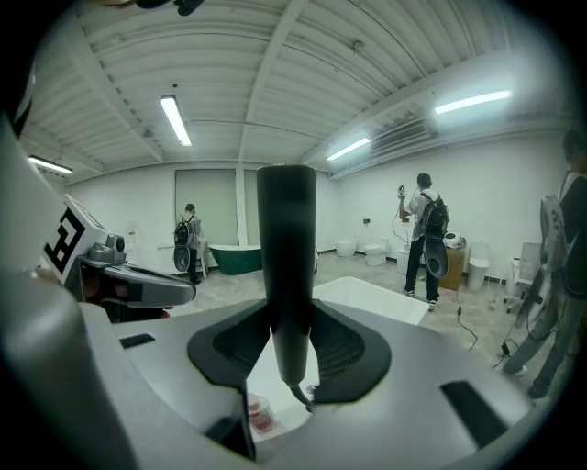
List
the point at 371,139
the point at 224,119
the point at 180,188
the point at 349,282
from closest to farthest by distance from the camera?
the point at 349,282, the point at 224,119, the point at 371,139, the point at 180,188

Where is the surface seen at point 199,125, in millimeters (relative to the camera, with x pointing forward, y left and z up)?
(1814, 1696, 1900)

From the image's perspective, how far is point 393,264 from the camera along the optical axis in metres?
2.87

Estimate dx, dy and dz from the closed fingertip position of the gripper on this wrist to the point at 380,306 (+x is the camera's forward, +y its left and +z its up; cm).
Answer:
(76.8, -65.2, -50.9)

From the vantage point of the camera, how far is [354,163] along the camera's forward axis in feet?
11.88

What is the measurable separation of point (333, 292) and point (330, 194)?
398.6cm

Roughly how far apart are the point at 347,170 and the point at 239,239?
360.7 centimetres

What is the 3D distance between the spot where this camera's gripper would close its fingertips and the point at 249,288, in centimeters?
256.8

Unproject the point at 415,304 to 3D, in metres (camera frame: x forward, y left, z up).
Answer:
(0.676, -0.791, -0.477)

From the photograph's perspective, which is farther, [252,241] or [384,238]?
[252,241]

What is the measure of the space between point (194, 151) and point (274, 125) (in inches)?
82.04

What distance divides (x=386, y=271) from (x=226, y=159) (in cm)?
459.5

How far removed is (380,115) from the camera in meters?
1.55

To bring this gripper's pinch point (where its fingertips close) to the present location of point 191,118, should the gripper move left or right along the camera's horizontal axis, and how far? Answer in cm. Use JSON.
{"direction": "left", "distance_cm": 171.9}

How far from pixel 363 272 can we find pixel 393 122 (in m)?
3.10

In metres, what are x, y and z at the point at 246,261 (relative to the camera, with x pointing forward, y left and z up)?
(2.987, 1.088, -0.663)

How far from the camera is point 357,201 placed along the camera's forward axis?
4.03 metres

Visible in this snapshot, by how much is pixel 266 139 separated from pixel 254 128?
1.546 ft

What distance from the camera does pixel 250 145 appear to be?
9.375 ft

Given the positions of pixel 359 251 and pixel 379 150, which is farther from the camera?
pixel 359 251

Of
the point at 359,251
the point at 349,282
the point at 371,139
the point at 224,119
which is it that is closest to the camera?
the point at 349,282

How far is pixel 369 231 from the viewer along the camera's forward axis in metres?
3.74

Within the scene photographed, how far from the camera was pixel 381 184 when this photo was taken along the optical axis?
10.549ft

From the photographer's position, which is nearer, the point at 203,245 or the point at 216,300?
the point at 216,300

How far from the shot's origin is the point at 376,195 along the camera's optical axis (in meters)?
3.40

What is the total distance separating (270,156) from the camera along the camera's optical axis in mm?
3493

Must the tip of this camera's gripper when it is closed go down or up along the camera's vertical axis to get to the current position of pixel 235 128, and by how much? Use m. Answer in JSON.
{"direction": "up", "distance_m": 2.007}
